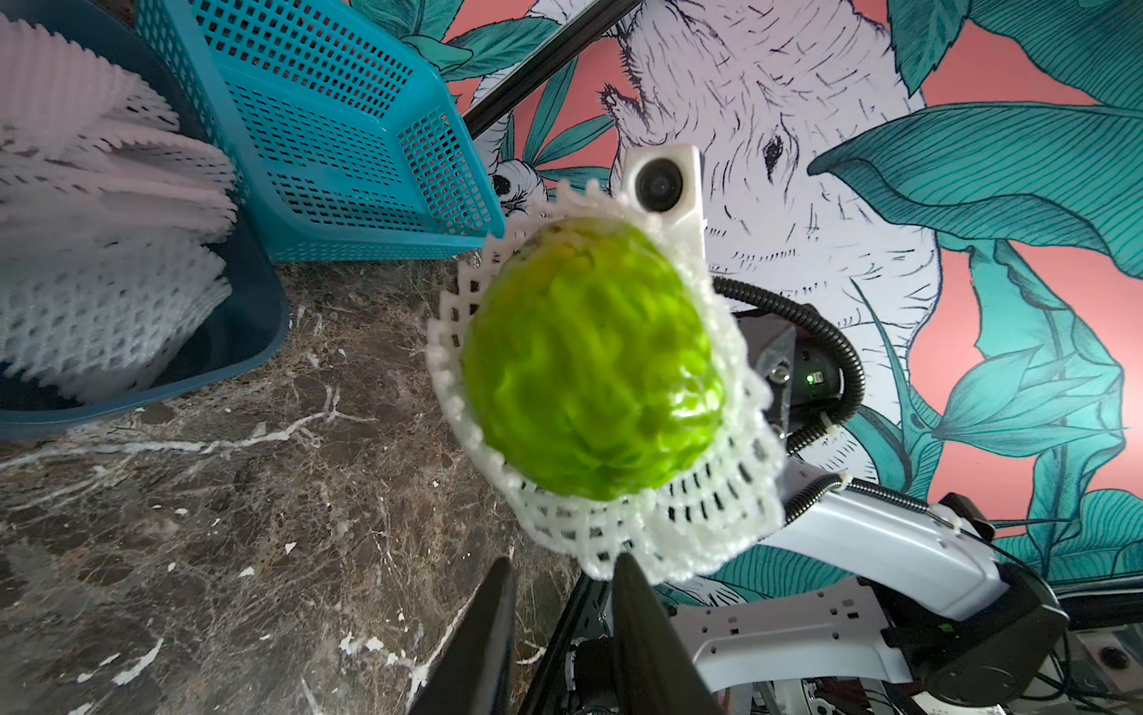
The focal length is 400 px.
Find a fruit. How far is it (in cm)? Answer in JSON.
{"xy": [593, 383], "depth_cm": 8.6}
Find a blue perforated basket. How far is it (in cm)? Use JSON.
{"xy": [323, 105], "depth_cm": 48.2}
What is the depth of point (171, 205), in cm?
21.4
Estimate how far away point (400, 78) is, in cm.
53.0
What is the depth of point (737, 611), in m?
0.405
